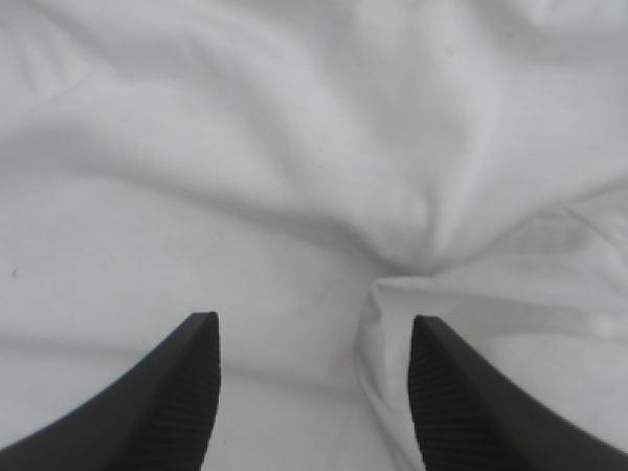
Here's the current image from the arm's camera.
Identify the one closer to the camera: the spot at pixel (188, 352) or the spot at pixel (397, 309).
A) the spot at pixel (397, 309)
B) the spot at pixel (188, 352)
B)
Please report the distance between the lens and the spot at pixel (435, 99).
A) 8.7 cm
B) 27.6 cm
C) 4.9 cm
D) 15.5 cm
D)
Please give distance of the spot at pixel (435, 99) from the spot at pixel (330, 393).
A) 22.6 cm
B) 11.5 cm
B)
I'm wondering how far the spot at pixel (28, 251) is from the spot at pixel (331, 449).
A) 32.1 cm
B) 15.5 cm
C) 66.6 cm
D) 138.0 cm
B)
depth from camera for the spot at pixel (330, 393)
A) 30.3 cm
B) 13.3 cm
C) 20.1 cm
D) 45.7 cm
C)
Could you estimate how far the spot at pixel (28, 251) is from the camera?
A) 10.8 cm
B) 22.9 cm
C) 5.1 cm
B)
